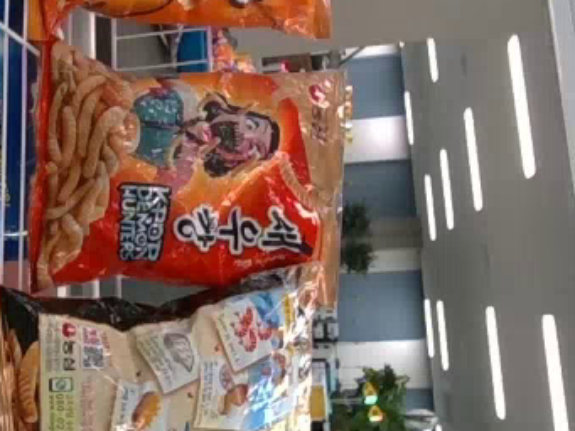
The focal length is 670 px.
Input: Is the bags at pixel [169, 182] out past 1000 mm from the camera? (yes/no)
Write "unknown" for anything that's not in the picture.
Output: no
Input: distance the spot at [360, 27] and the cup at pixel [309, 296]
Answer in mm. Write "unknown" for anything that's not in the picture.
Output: unknown
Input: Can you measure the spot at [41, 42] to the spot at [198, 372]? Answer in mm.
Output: 230
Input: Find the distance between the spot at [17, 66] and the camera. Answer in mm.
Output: 435
